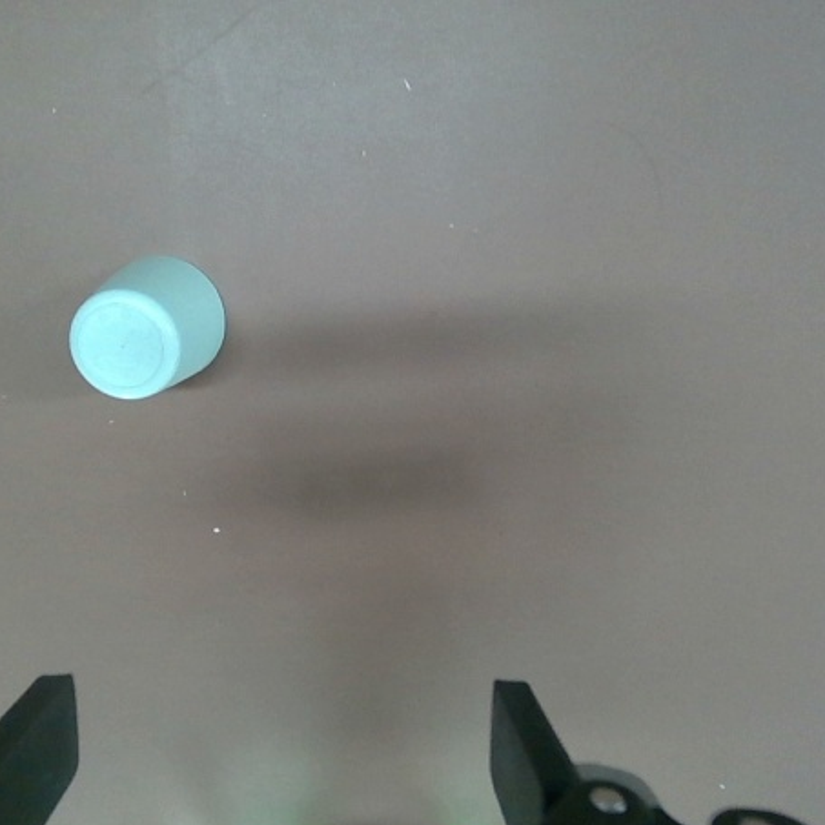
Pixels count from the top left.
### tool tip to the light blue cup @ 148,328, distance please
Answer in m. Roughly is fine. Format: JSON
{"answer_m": 0.23}

